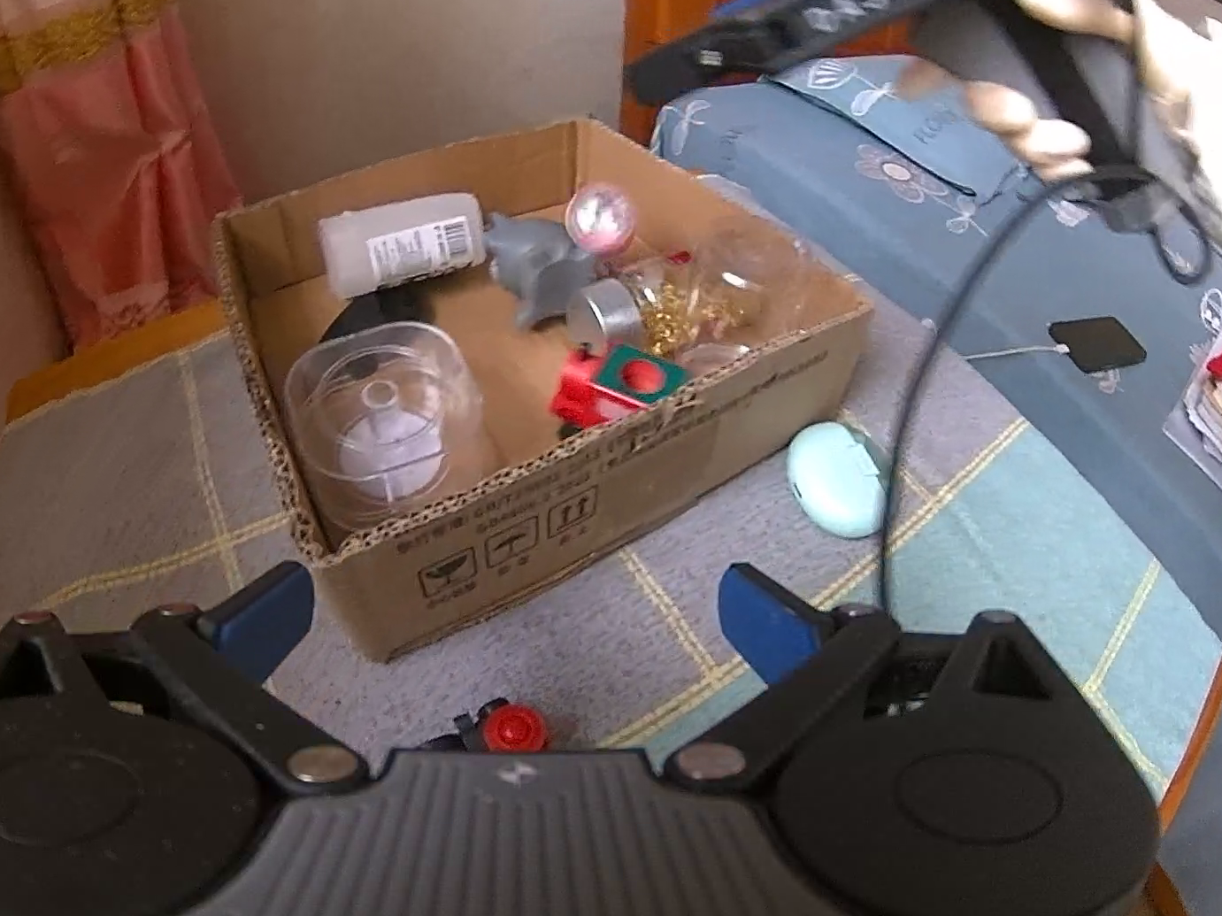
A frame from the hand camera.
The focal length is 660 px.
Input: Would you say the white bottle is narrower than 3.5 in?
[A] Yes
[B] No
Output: [A] Yes
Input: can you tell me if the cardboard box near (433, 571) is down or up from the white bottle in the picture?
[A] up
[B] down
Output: [B] down
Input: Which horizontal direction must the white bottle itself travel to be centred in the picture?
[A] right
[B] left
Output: [A] right
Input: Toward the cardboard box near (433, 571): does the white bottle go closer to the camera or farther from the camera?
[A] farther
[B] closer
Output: [B] closer
